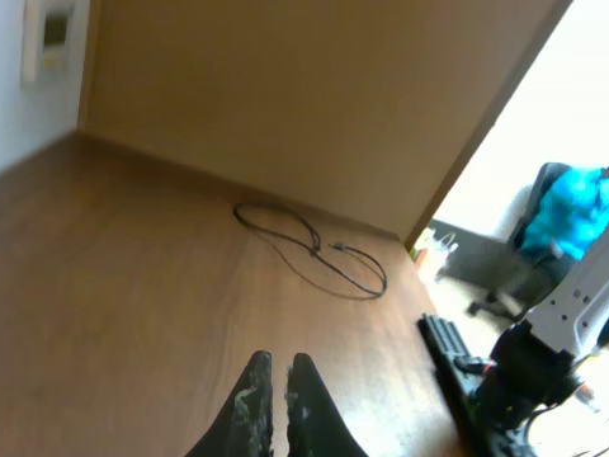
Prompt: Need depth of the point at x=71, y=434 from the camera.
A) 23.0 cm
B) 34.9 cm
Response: B

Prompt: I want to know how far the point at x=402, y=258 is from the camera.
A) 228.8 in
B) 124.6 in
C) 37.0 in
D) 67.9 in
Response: C

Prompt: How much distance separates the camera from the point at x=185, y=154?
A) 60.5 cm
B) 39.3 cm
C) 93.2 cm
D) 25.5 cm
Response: C

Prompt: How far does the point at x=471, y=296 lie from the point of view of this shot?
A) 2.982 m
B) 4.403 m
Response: A

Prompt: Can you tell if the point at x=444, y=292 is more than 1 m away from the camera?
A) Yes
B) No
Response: A

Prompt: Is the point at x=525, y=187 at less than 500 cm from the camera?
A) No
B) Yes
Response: B

